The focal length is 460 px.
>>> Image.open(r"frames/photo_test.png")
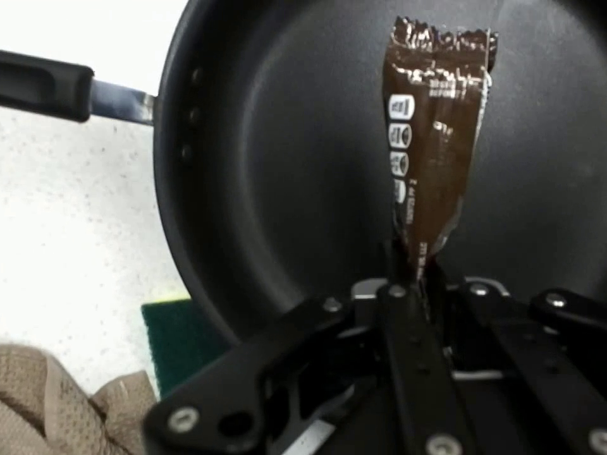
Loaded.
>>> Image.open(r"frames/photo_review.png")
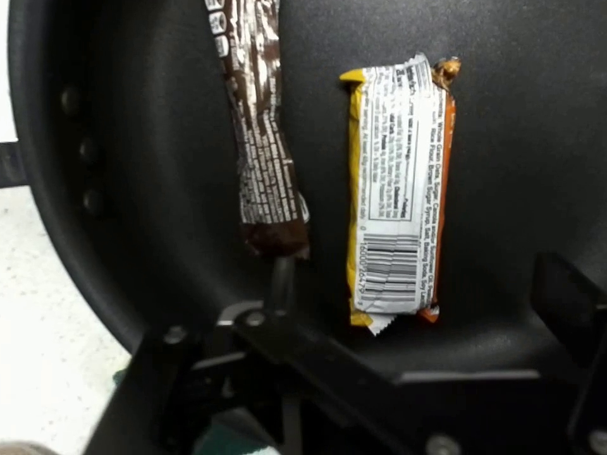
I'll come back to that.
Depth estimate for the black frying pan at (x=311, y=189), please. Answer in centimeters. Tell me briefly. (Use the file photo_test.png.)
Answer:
I'd say 27.2 centimetres.
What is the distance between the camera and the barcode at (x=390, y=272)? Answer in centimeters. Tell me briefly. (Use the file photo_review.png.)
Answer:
It's 20.0 centimetres away.
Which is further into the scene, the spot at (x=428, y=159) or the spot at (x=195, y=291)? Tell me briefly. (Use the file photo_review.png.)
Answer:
The spot at (x=195, y=291) is further away.
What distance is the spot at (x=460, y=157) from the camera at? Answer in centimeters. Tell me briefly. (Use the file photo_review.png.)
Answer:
Close to 20.9 centimetres.
